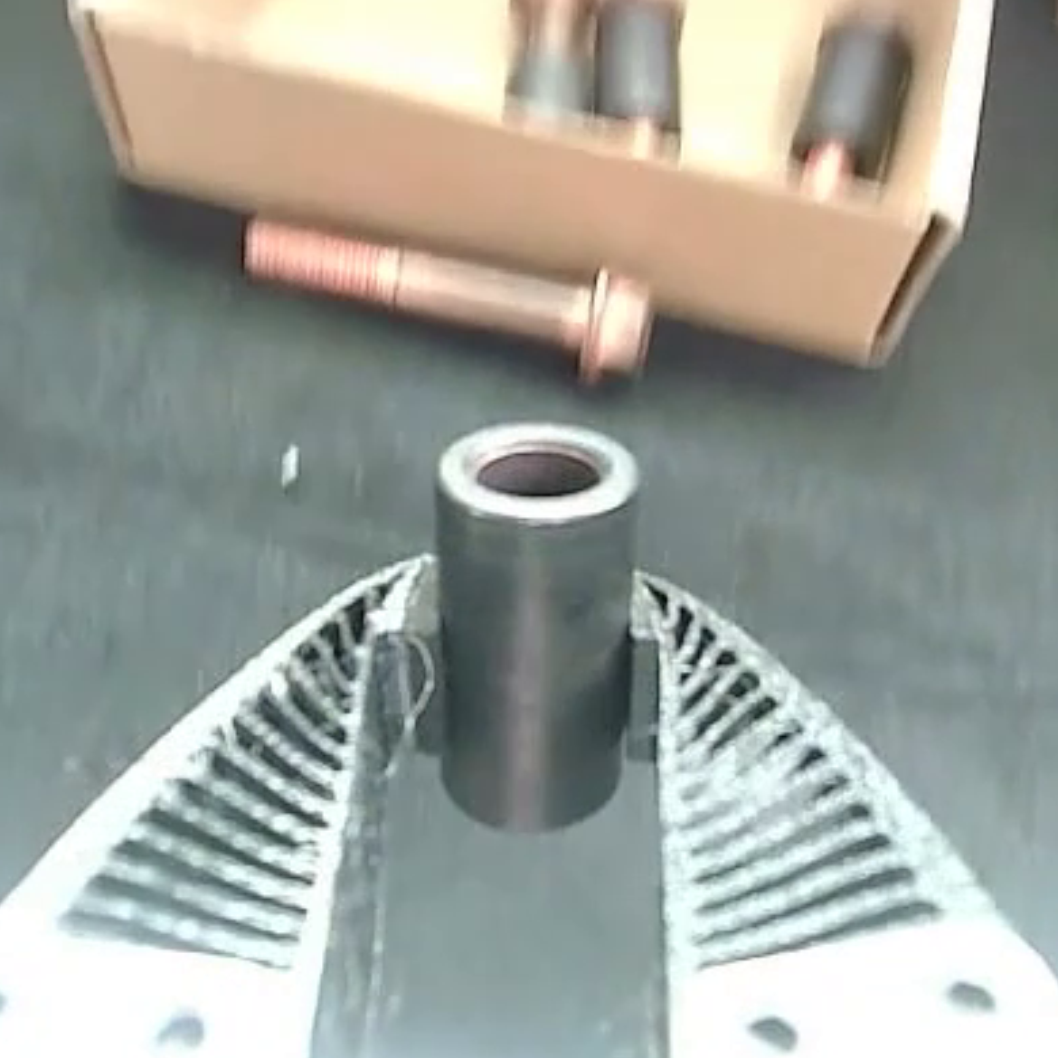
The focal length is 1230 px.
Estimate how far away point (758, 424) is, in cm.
22.4
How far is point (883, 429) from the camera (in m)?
0.23
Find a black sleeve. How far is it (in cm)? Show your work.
Pixel: (538, 625)
Endpoints: (537, 424), (537, 831)
Size in the image = 831 − 424 = 407 px
Actual size ≈ 4.0 cm
Depth = focal length × actual size ÷ size in the image = 1230 × 4.0 ÷ 407 = 12.1 cm
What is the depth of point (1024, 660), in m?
0.20
